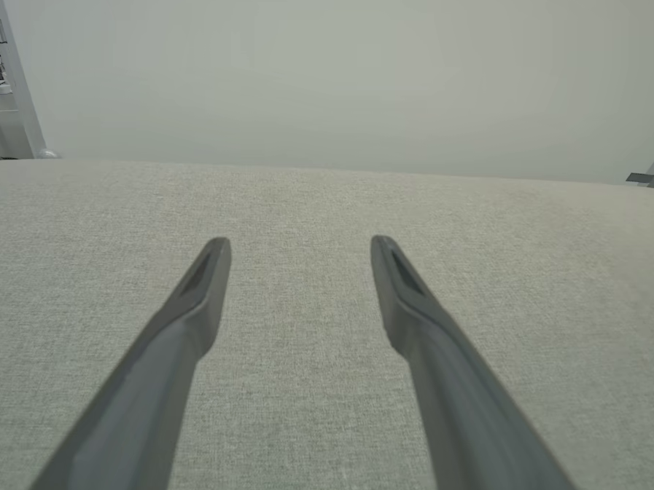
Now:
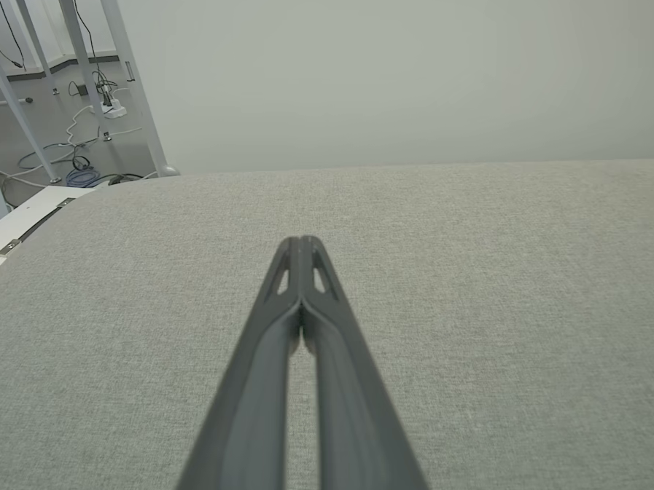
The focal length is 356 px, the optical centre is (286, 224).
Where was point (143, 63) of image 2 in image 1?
[18, 23]
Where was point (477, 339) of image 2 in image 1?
[364, 373]
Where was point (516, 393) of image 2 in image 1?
[403, 442]
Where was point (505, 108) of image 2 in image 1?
[414, 122]
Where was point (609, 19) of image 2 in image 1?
[511, 44]
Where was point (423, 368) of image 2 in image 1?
[296, 412]
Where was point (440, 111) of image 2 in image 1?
[352, 118]
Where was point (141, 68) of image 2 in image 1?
[15, 28]
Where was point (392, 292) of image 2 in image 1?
[272, 312]
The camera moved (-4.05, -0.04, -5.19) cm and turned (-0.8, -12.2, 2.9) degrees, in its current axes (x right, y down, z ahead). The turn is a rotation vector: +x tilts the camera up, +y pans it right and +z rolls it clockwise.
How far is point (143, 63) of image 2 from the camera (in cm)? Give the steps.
Same point in image 1: (18, 23)
Lens distortion: too large to triangulate
Depth by eye ≈ 62.7 cm
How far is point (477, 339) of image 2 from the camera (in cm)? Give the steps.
Same point in image 1: (364, 373)
Lens distortion: small
With the camera's turn undone = (364, 373) rotated by (0.8, 12.2, -2.9) degrees = (456, 372)
Shift in y = 372 - 339 = 33 px
Pixels from centre = 372 - 224 = 148 px
Depth = (focal length × move down - pixels from centre × move ahead) / shift = (356 × (-0.04) - 148 × (-5.19)) / 33 = (-14.24 - (-768.12)) / 33 = 753.88 / 33 = 22.8 cm
